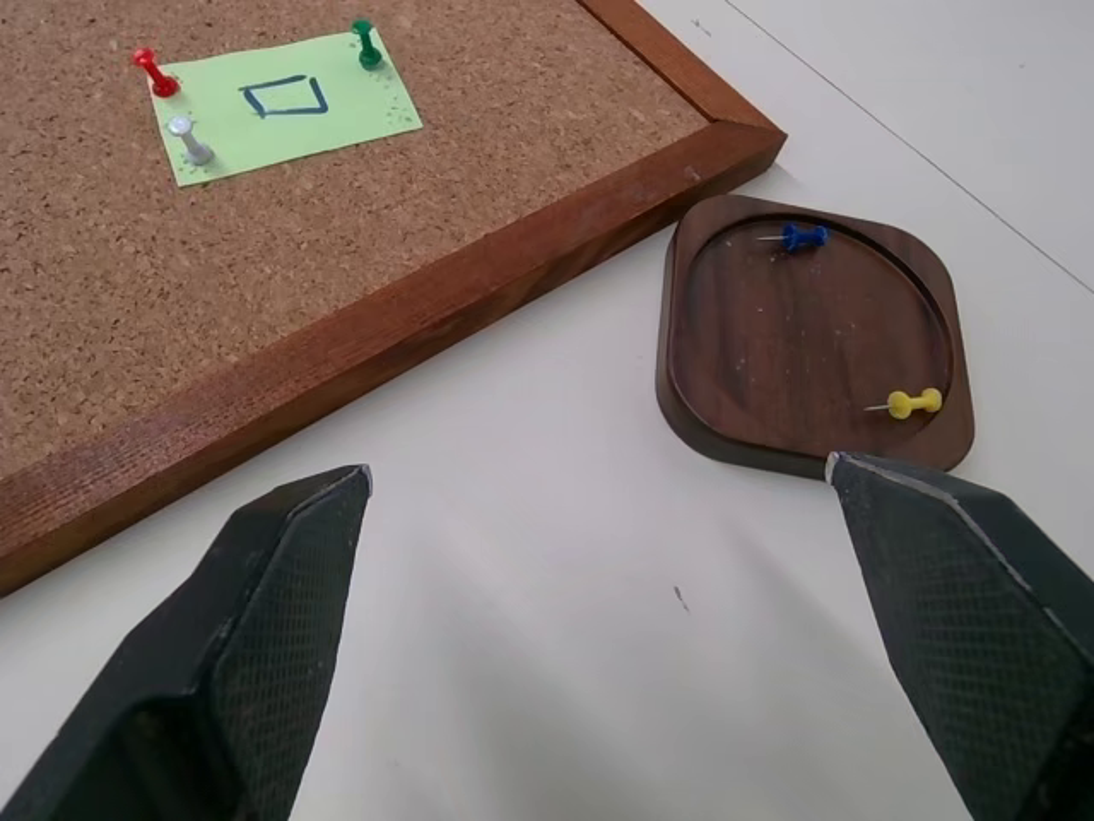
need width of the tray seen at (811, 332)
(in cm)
9.2 centimeters

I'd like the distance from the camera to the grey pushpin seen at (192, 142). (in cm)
19.1 centimeters

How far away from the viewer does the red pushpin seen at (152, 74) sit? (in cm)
20.1 centimeters

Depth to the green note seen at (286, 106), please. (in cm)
21.0 centimeters

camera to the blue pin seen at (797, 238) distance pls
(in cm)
20.7 centimeters

